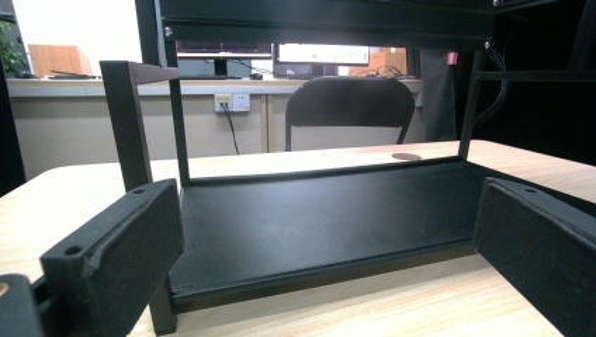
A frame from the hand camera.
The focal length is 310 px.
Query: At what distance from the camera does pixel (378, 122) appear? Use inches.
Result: Approximately 44.7 in.
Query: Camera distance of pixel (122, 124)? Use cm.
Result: I'd say 13.9 cm.
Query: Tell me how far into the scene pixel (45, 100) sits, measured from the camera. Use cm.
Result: I'd say 127.6 cm.
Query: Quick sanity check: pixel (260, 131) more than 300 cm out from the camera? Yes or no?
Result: No.
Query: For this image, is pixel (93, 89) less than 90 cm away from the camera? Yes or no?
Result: No.
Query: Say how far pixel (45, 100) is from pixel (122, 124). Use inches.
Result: About 60.1 in.
